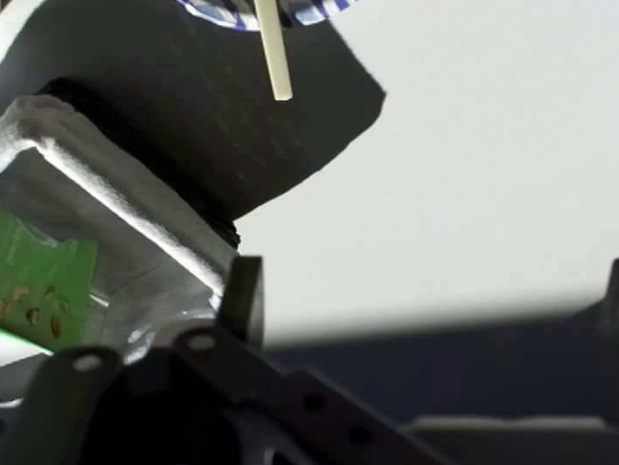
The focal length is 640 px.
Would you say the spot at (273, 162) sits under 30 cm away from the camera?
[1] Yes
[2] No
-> [2] No
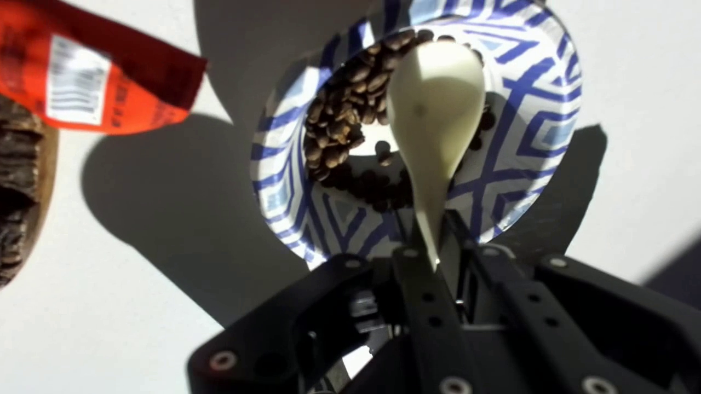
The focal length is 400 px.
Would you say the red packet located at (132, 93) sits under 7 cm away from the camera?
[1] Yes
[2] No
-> [2] No
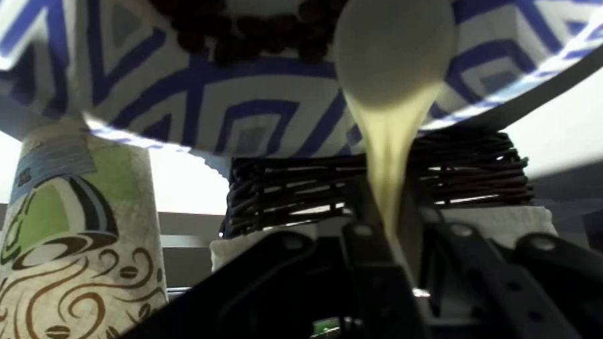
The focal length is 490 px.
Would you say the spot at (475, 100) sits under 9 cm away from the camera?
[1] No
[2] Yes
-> [1] No
